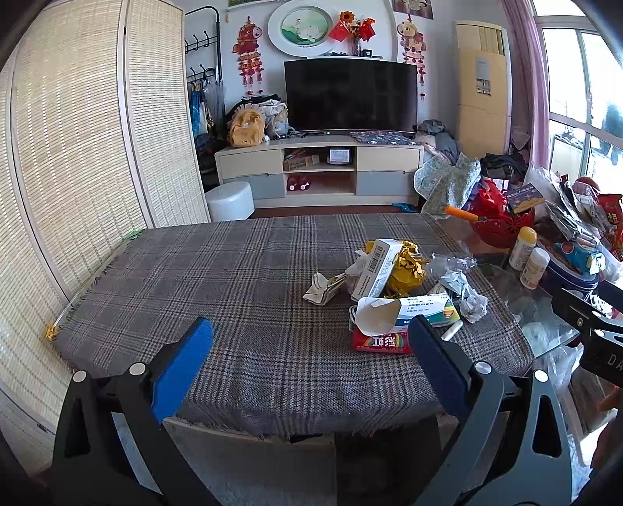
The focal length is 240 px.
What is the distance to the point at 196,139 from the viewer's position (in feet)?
5.638

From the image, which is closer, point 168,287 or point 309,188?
point 168,287

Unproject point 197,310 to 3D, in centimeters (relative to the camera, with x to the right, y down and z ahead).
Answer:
(-20.7, 10.9, 39.2)

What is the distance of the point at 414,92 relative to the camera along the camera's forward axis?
154.8 cm

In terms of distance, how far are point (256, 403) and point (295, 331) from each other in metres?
0.131

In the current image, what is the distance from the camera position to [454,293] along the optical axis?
1.096 feet

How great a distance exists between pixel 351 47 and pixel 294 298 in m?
2.128

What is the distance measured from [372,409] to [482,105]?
2.091 meters

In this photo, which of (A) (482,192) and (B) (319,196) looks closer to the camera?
(A) (482,192)

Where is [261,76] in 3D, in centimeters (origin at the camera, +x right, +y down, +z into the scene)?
(-43.7, -150.8, 164.2)

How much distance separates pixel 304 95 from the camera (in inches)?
64.11

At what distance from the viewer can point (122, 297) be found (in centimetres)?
41.7

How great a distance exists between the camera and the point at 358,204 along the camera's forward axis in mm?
1702

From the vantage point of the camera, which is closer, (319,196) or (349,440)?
(349,440)

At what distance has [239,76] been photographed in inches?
64.12

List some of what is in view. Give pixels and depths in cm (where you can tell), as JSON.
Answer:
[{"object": "folding screen", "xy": [78, 156]}, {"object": "plaid tablecloth", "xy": [218, 296], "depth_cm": 42.5}, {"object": "folded paper scrap", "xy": [325, 287], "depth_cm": 40.1}]

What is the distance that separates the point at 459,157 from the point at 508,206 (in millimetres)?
1409

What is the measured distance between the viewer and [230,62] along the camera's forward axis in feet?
5.046
